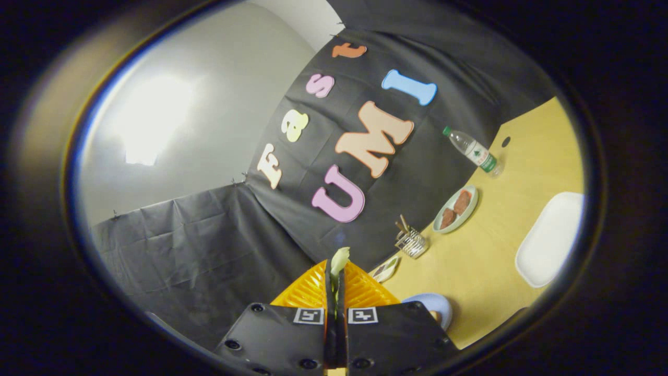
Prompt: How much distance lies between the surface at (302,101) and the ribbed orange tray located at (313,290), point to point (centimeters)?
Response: ~126.5 cm

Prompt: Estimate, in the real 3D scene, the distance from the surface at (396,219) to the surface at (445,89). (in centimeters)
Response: ~85.5 cm

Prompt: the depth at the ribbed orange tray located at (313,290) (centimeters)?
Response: ~9.3 cm

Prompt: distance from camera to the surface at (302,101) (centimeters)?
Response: ~102.3 cm

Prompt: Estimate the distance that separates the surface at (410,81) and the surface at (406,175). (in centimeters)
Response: ~61.5 cm

